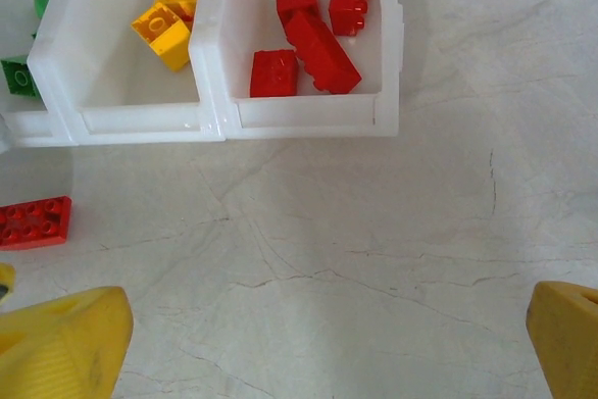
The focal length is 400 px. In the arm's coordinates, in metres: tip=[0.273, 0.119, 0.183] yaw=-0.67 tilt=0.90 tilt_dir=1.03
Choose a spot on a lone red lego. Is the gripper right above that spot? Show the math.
Lone red lego: at (36, 220)
Going straight down, the gripper lands at: (371, 325)
Gap right in the picture: about -0.244 m
Gap up in the picture: about 0.072 m
Picture right, in the arm's axes = (cos(yaw), sin(yaw)) = (cos(-0.67), sin(-0.67)) = (0.784, -0.621)
Picture up, in the arm's axes = (-sin(yaw), cos(yaw)) = (0.621, 0.784)
Move = gap right * picture right + gap up * picture up = -0.244 * (0.784, -0.621) + 0.072 * (0.621, 0.784) = (-0.147, 0.208) m
Target = tip + move = (0.273, 0.119) + (-0.147, 0.208) = (0.126, 0.327) m
Distance to move = sqrt((-0.147)^2 + 0.208^2) = 0.255 m
Lined up (within 0.02 m)? 0.255 >= 0.02, so no
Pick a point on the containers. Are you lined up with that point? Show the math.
Containers: at (307, 113)
Going straight down, the gripper lands at: (371, 325)
Gap right in the picture: about -0.032 m
Gap up in the picture: about 0.128 m
Picture right, in the arm's axes = (cos(yaw), sin(yaw)) = (cos(-0.67), sin(-0.67)) = (0.784, -0.621)
Picture up, in the arm's axes = (-sin(yaw), cos(yaw)) = (0.621, 0.784)
Move = gap right * picture right + gap up * picture up = -0.032 * (0.784, -0.621) + 0.128 * (0.621, 0.784) = (0.054, 0.120) m
Target = tip + move = (0.273, 0.119) + (0.054, 0.120) = (0.327, 0.239) m
Distance to move = sqrt(0.054^2 + 0.120^2) = 0.132 m
Lined up (within 0.02 m)? 0.132 >= 0.02, so no
